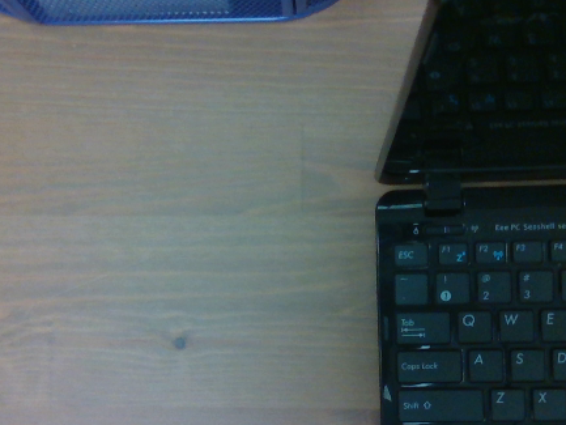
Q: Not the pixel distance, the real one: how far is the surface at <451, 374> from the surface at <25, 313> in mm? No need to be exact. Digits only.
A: 199
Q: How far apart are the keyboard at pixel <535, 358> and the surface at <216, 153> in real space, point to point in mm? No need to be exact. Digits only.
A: 171
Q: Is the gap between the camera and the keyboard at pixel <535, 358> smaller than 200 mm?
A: no
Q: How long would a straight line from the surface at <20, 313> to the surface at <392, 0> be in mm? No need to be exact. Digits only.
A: 233
